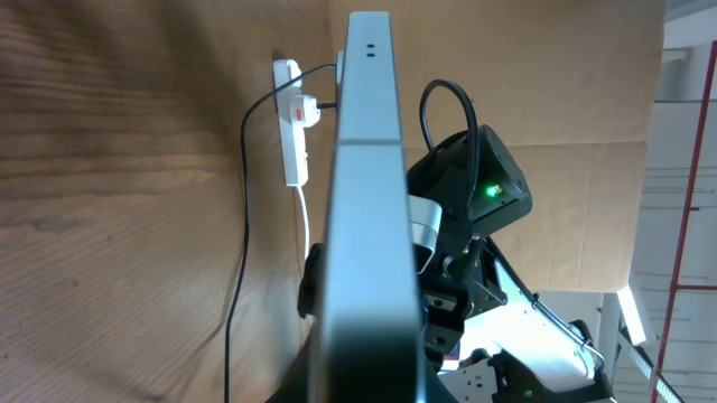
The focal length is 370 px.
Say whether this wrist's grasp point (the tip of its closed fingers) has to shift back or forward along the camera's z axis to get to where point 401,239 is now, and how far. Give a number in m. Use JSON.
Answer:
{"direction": "back", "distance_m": 0.024}

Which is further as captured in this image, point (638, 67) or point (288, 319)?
point (638, 67)

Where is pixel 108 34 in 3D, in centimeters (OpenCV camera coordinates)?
(-18.9, -12.5, 26.9)

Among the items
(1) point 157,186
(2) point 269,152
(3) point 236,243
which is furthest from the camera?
(2) point 269,152

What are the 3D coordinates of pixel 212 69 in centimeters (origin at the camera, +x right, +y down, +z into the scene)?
(-16.7, -14.8, 40.6)

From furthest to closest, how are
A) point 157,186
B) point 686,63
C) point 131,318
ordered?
1. point 686,63
2. point 157,186
3. point 131,318

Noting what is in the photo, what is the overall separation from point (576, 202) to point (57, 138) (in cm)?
103.4

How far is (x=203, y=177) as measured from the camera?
390mm

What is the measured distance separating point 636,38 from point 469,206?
86.9 centimetres

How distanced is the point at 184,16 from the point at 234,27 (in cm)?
10.5

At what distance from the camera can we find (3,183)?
0.202 metres

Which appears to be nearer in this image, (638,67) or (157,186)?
(157,186)

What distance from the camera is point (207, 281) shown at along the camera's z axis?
396 millimetres

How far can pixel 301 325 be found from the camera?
2.309 ft

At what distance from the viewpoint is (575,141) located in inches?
35.37

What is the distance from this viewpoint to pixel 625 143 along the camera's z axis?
2.877 feet

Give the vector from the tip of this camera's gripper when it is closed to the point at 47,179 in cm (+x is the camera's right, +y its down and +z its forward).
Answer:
(-19.5, -4.8, 12.9)

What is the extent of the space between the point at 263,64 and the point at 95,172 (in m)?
0.341

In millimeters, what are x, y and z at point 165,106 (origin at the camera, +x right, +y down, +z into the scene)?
(-180, -87, 331)

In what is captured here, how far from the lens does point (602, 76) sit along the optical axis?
33.31 inches

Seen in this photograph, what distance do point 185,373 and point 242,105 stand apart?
32.0 centimetres

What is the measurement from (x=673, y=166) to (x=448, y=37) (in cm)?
286.7

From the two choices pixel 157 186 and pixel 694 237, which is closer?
pixel 157 186

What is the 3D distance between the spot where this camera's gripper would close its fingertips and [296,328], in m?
0.619

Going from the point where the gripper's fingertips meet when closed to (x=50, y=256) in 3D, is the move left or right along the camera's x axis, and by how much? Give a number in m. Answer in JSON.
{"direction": "left", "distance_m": 0.194}

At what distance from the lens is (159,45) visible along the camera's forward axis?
12.75 inches

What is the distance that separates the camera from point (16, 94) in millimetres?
208
